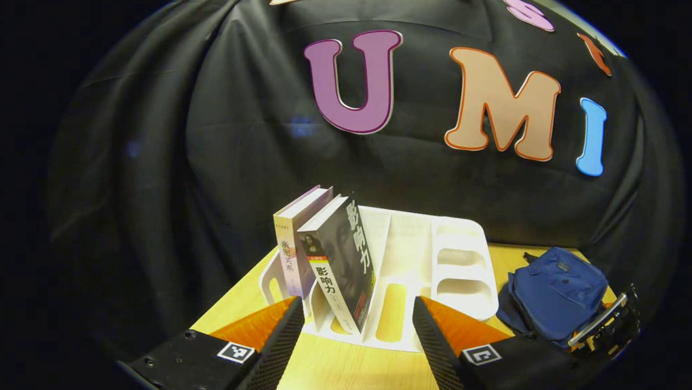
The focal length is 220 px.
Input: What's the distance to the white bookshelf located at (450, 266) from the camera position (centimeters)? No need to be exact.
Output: Close to 30 centimeters.
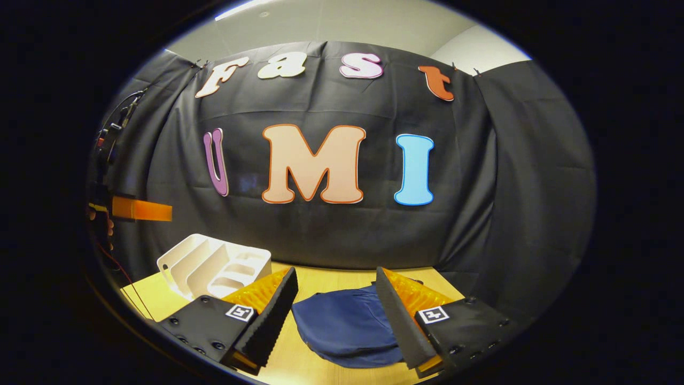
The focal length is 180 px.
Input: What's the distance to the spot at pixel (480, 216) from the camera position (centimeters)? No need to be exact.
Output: Close to 61 centimeters.
